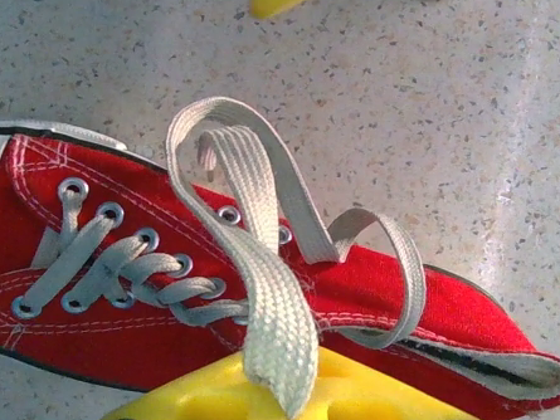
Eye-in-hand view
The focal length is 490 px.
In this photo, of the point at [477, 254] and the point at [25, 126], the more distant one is the point at [477, 254].
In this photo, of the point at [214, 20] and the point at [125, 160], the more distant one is the point at [214, 20].
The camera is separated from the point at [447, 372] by 16.1 centimeters.
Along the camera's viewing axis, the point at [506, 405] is 15.3 centimeters out.
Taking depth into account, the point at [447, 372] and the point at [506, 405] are 1.9 centimeters apart.
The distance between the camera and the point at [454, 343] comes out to 15.3 centimeters.
